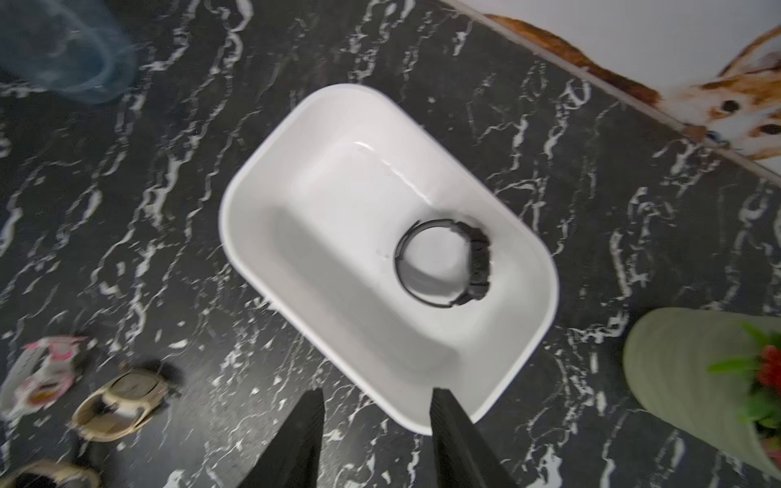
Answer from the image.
Q: Sliding the storage box located at 262,177 straight sideways out of the frame, which way is the longer trip, left or right?
A: Right.
Q: Scanning the camera image from right to left, does the black watch located at 481,266 show up later than the gripper?
A: No.
Q: Measured horizontally, which side edge of the photo is a longer distance from the green plant pot located at 684,372: left or right?
A: Left.
Q: Nudging the green plant pot located at 684,372 so it sits nearer the image's vertical centre line means moving it which way, right or left?
A: Left.
